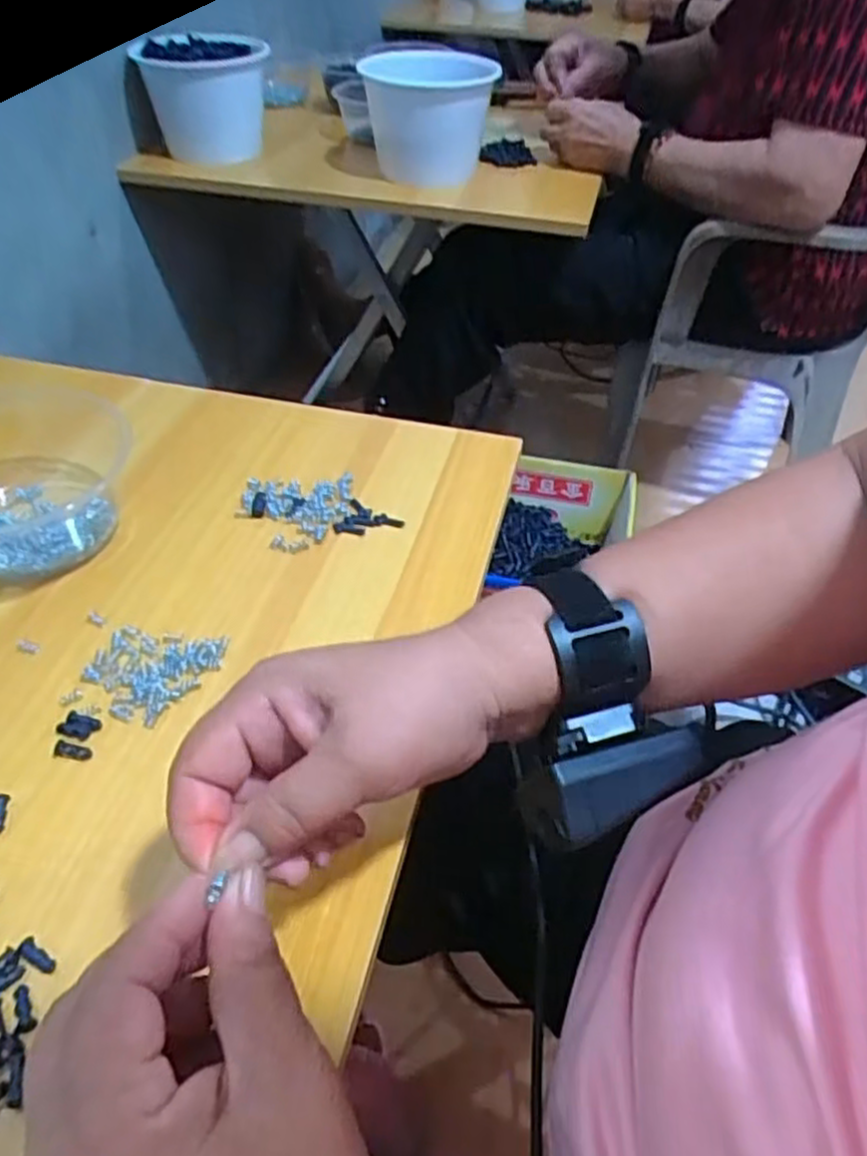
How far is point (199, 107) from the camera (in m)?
0.89
